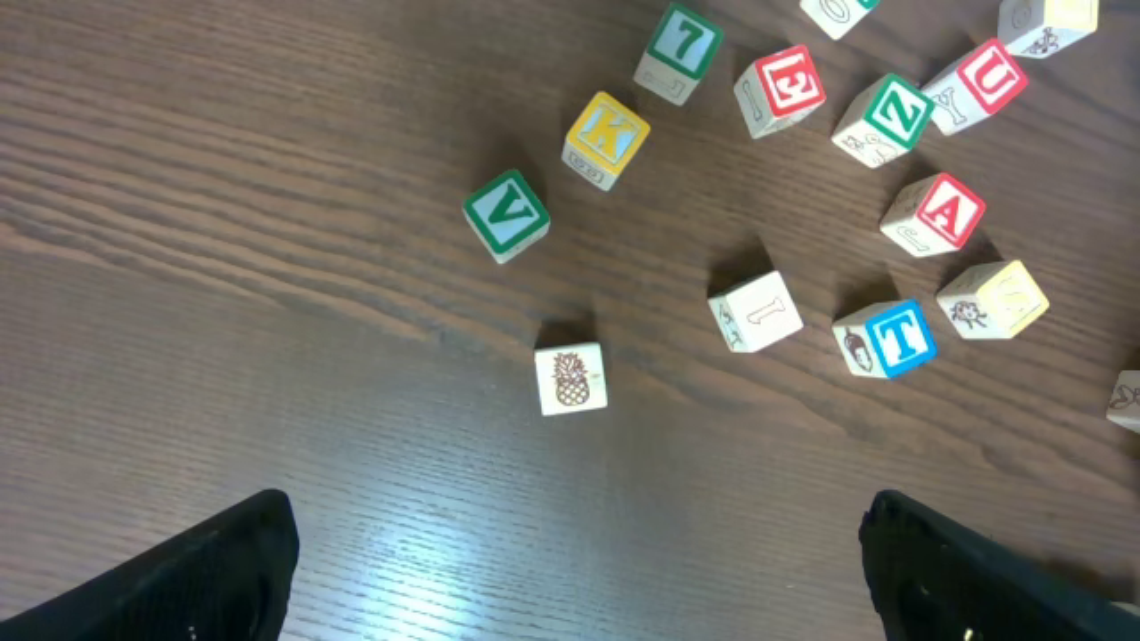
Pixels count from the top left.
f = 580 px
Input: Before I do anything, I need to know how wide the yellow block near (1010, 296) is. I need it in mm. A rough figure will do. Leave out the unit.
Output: 28
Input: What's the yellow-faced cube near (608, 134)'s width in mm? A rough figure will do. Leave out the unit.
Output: 30
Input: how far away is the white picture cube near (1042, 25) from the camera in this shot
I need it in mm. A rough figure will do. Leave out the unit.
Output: 298
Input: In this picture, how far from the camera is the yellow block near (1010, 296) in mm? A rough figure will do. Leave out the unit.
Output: 288
